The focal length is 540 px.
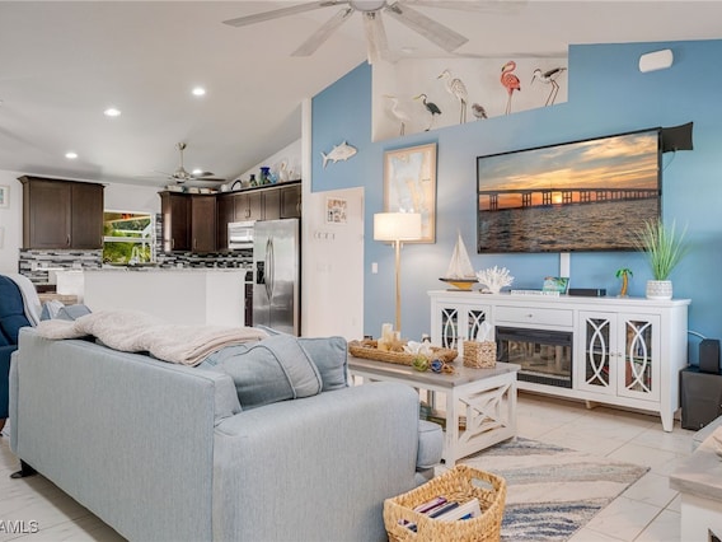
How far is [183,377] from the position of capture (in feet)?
5.37

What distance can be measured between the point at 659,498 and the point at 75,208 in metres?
7.53

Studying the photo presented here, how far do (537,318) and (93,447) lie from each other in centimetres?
323

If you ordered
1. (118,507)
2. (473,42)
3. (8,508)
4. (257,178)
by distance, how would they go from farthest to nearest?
1. (257,178)
2. (473,42)
3. (8,508)
4. (118,507)

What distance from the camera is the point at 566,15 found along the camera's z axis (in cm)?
378

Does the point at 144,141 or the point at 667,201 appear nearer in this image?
the point at 667,201

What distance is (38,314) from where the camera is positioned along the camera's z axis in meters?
3.67

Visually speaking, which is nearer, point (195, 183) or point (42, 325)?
point (42, 325)

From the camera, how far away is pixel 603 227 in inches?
166

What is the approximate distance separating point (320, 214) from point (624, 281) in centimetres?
353

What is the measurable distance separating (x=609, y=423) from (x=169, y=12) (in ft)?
15.0

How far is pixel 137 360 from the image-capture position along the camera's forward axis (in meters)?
1.88

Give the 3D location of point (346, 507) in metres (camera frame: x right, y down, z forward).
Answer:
(-0.05, 0.77, 1.76)

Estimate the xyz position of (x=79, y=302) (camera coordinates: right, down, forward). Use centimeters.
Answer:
(-288, 32, 549)

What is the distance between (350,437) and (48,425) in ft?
4.93

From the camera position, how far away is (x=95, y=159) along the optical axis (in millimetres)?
7057

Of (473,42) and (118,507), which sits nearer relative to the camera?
(118,507)

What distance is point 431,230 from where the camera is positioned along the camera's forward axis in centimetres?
536

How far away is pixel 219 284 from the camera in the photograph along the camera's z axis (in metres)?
6.04

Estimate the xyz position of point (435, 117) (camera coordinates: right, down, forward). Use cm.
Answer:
(80, -165, 581)

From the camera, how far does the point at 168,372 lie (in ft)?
5.58

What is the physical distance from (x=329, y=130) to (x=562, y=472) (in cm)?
464

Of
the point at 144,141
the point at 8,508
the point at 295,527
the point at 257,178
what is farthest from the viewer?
the point at 257,178
